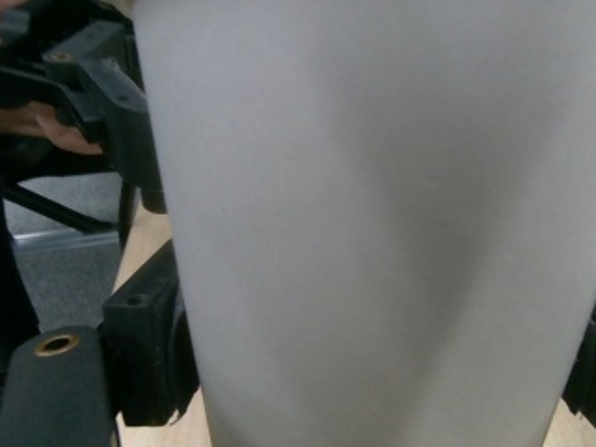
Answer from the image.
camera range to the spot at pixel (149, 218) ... 14 inches
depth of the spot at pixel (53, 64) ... 5 inches
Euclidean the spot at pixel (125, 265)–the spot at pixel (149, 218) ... 2 inches
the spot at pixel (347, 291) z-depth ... 2 inches
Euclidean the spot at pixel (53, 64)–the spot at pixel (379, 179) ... 5 inches
